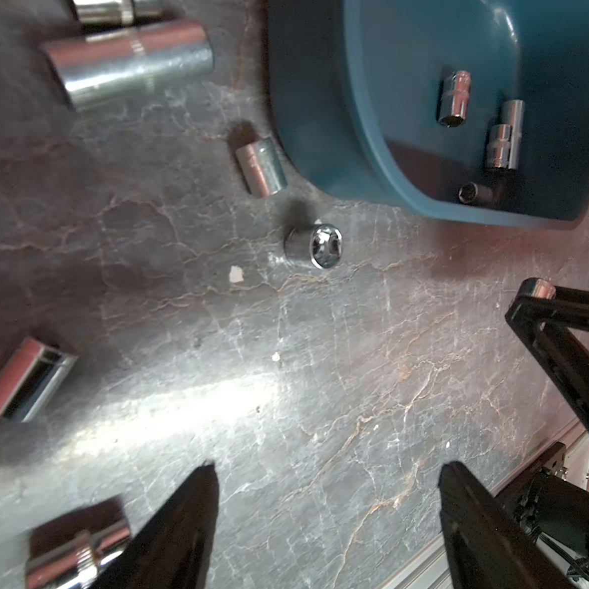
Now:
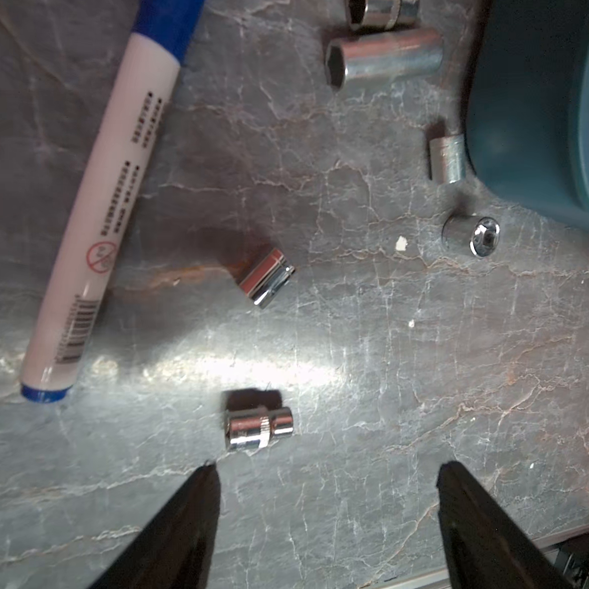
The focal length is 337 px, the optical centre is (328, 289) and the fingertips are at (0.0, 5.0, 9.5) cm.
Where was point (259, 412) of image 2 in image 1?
[76, 544]
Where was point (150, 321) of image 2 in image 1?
out of view
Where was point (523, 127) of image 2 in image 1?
[318, 124]
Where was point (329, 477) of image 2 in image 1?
[219, 562]
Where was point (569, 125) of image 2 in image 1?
[353, 123]
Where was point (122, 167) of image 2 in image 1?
out of view
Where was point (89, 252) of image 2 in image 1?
out of view
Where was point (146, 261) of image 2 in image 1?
out of view
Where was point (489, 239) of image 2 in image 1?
[335, 246]
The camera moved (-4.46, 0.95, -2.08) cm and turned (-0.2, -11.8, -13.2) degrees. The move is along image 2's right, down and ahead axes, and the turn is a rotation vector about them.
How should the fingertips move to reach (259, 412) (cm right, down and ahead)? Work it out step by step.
Same point in image 1: (76, 544)
Lens distortion: small
Corrected for the turn = (76, 544) rotated by (0.2, 11.8, 13.2) degrees = (129, 461)
Shift in x = 129 - 259 = -130 px
Pixels from centre = 129 - 328 = -199 px
Depth = (focal length * move right - pixels from centre * move ahead) / shift = (337 * (-4.46) - (-199) * (-2.08)) / (-130) = (-1503.02 - 413.92) / (-130) = -1916.94 / (-130) = 14.7 cm
Right of the camera ~ -3.0 cm
Down from the camera ~ 5.0 cm
Offset = (right, down, depth) - fingertips = (-3.0, 5.0, 14.7) - (0.0, 5.0, 9.5) = (-3.0, 0.0, 5.2) cm
Would closing now pinch that exact spot? no
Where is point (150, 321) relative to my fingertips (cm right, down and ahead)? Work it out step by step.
Same point in image 1: out of view, so can't triangulate
Estimated depth ~ 13.2 cm
Right of the camera = (x - centre x) * depth / focal length = (150 - 328) * 13.2 / 337 = -7.0 cm
Down from the camera = (y - centre y) * depth / focal length = (321 - 289) * 13.2 / 337 = 1.3 cm
Offset = (right, down, depth) - fingertips = (-7.0, 1.3, 13.2) - (0.0, 5.0, 9.5) = (-7.0, -3.7, 3.7) cm
Would closing now pinch that exact spot? no
